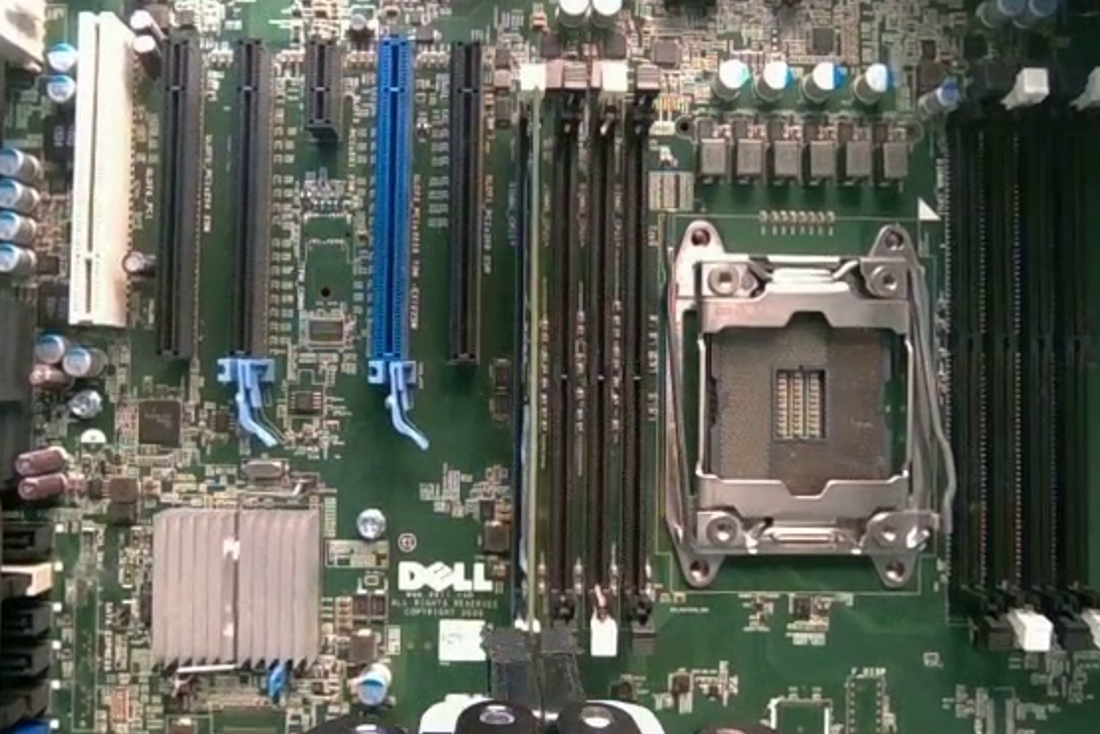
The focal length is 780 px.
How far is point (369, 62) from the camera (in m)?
0.23
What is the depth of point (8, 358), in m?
0.21
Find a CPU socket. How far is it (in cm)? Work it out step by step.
Pixel: (801, 417)
Opposite edges: (803, 256), (803, 554)
Size in the image = 554 - 256 = 298 px
Actual size: about 8.4 cm
Depth = focal length * actual size / size in the image = 780 * 8.4 / 298 = 22.0 cm
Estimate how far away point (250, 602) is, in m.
0.21
